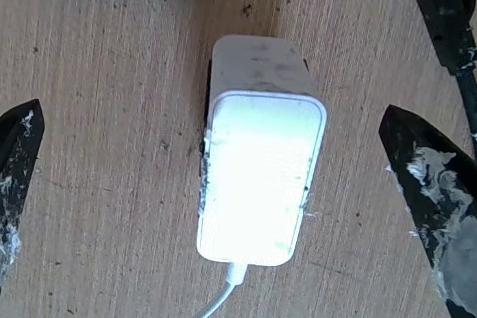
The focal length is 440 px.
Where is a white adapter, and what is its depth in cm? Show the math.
Position in the image: (267, 119)
Opposite edges: (204, 147), (317, 155)
Apparent size = sqrt((317 - 204)**2 + (155 - 147)**2) = 113 px
Real size ~ 2.9 cm
Depth = focal length * real size / apparent size = 440 * 2.9 / 113 = 11.3 cm
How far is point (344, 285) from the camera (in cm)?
18.8
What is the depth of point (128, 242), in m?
0.189
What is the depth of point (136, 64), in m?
0.170
